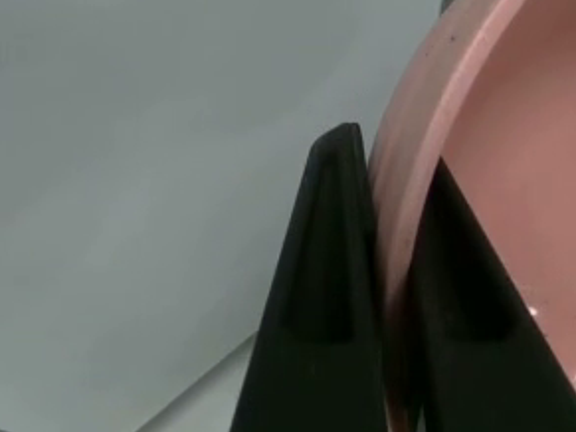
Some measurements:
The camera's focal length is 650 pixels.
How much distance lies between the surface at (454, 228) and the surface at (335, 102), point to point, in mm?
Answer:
322
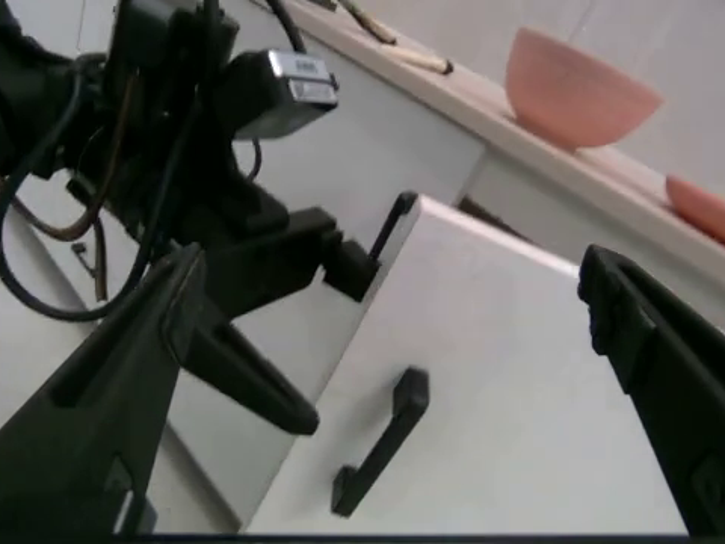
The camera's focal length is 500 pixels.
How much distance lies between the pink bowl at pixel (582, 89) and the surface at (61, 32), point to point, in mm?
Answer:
978
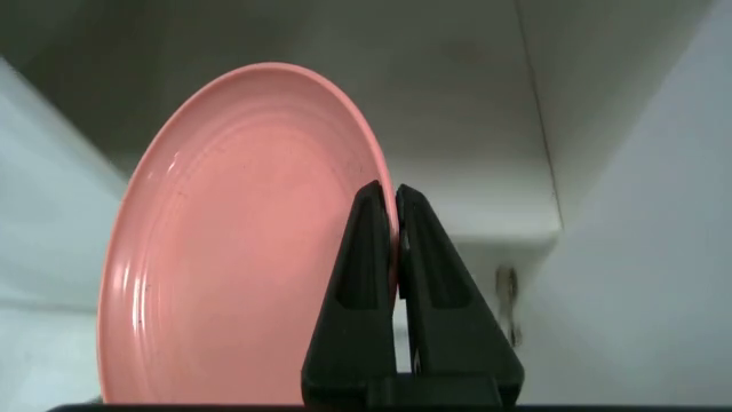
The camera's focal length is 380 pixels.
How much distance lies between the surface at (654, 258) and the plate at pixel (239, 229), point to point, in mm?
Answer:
198
